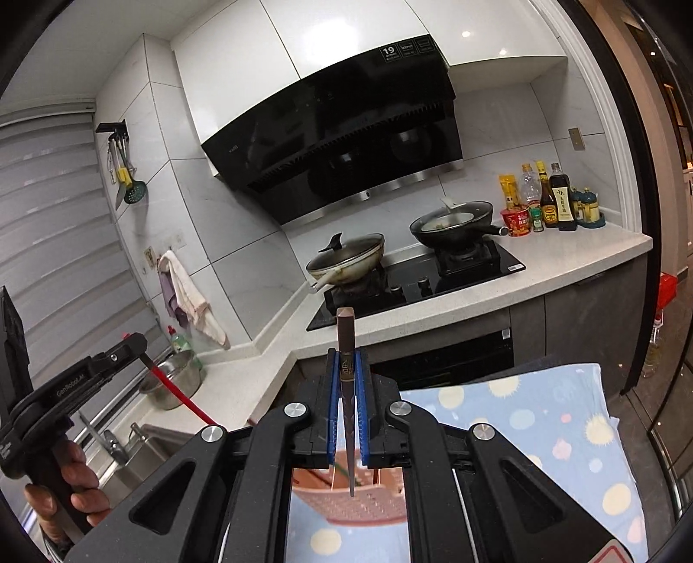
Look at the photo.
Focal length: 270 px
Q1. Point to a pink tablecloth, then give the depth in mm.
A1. I don't see the pink tablecloth anywhere in the frame.

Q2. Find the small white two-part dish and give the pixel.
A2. I can't answer that: there isn't a small white two-part dish in the photo.

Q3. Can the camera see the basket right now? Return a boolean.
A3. True

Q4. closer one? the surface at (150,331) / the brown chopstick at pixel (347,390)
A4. The brown chopstick at pixel (347,390).

